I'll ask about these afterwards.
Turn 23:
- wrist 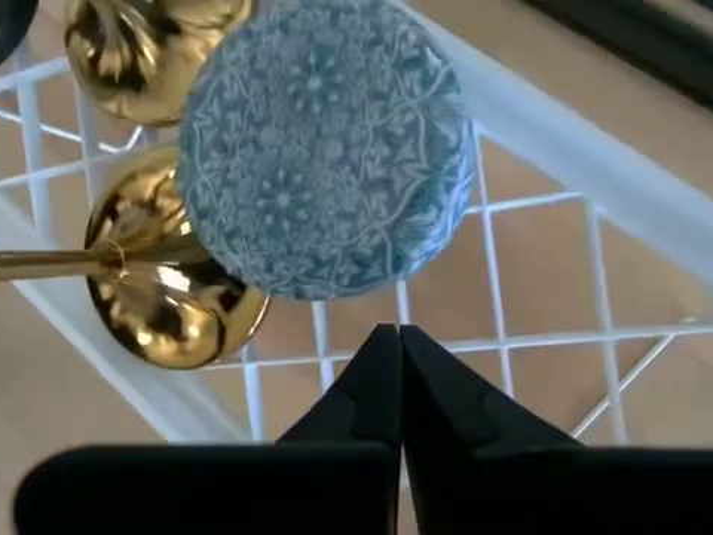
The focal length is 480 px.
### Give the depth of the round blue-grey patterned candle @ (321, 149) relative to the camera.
9.2 centimetres

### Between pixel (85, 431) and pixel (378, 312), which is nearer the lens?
pixel (378, 312)

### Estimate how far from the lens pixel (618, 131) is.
24.5 centimetres

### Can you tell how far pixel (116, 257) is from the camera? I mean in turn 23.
12.6 centimetres

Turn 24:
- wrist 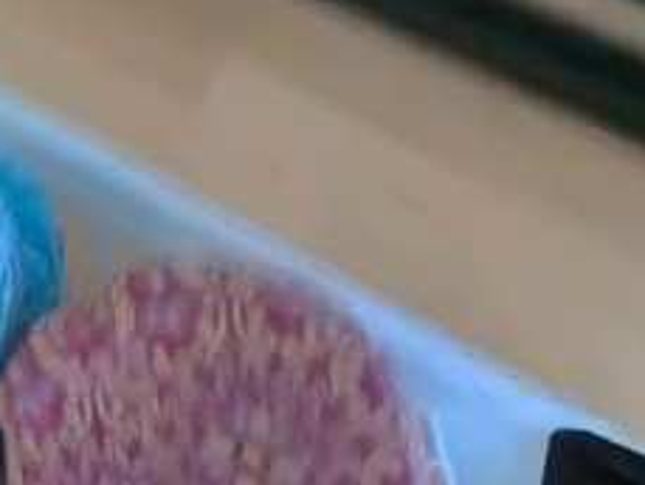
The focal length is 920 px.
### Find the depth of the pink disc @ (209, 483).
12.0 centimetres

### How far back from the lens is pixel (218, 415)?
12.0 centimetres

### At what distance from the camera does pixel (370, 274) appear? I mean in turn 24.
30.7 centimetres

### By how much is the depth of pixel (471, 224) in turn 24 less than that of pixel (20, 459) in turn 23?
6.6 centimetres

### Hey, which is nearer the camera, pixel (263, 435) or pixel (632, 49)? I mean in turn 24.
pixel (263, 435)

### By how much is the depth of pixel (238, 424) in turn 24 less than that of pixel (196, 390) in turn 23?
3.1 centimetres

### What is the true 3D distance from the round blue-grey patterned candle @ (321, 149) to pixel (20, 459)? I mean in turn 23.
41.5 centimetres

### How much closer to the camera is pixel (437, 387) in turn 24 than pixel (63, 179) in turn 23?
19.6 centimetres

